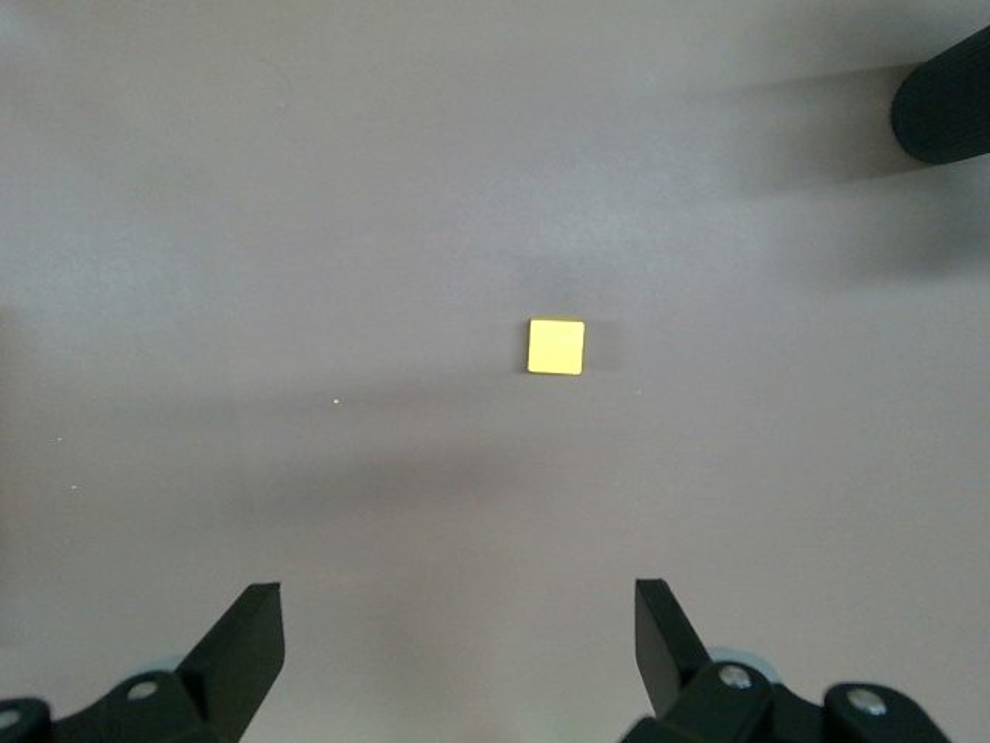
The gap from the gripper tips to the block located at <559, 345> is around 16.1 inches.
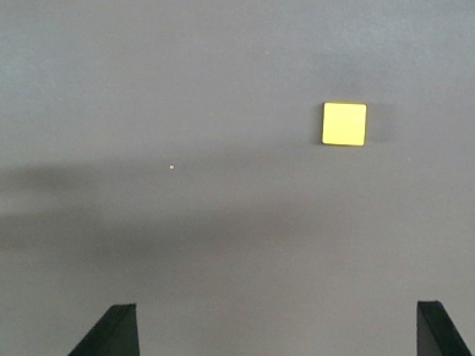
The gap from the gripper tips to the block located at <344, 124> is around 16.2 inches.
